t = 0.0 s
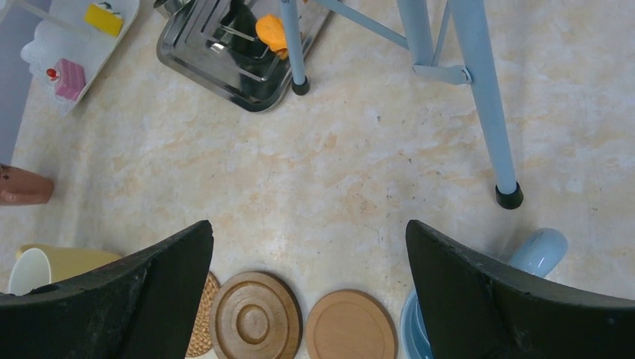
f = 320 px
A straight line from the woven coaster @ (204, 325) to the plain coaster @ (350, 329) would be 18.1 centimeters long.
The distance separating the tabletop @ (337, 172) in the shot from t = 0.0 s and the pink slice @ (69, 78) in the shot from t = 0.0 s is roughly 50.9 centimeters.
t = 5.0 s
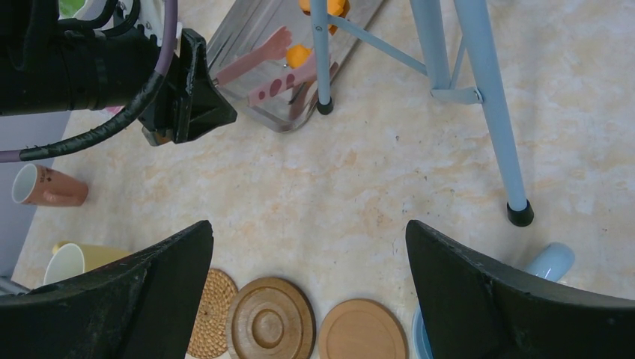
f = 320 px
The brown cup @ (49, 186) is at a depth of 53.4 centimeters.
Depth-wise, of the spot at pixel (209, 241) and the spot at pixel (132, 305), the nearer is the spot at pixel (132, 305).
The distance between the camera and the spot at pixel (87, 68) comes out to 22.8 centimeters.
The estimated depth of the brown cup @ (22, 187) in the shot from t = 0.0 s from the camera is 51.0 centimeters.
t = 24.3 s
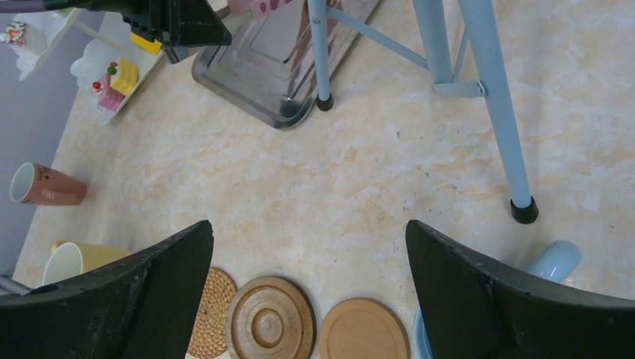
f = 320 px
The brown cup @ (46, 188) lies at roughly 52.8 centimeters from the camera.
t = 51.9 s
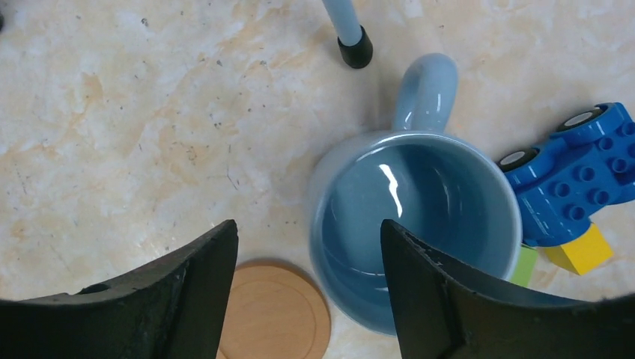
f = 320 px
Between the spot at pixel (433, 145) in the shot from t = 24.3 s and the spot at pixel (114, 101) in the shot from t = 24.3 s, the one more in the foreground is the spot at pixel (433, 145) in the shot from t = 24.3 s.
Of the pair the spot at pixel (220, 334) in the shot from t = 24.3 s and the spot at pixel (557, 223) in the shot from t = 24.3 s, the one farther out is the spot at pixel (220, 334) in the shot from t = 24.3 s.
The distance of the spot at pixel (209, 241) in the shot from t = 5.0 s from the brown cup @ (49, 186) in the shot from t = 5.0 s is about 56.0 centimeters.
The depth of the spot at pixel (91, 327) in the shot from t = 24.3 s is 6.6 centimeters.
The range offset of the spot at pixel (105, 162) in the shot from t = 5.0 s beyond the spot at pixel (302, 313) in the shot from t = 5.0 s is 25.4 centimeters.
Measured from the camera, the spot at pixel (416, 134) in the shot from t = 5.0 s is 35.4 centimeters away.
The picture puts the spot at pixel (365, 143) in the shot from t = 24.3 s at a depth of 37.0 centimeters.
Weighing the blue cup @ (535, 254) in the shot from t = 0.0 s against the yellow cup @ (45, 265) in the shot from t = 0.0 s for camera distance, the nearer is the blue cup.
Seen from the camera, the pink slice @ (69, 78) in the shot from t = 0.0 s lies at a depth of 54.0 centimeters.
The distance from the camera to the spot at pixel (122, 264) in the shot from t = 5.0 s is 9.2 centimeters.
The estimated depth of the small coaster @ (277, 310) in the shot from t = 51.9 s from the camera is 22.3 centimeters.
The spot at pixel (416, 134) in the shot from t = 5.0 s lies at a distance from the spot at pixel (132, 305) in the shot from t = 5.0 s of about 32.5 centimeters.
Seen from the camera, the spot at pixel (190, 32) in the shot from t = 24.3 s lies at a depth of 33.9 centimeters.
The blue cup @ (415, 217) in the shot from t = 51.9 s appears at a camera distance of 21.8 centimeters.
